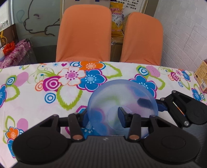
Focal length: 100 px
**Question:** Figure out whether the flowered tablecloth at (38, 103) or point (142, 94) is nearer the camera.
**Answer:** point (142, 94)

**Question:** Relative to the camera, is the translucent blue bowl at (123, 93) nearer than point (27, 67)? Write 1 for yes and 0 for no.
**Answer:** 1

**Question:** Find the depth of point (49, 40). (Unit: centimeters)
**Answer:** 102

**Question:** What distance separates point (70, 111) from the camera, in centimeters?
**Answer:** 17

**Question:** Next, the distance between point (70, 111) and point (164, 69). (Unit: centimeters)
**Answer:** 35

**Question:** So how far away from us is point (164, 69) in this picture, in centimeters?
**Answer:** 32

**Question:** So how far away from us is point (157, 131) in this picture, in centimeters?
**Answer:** 6

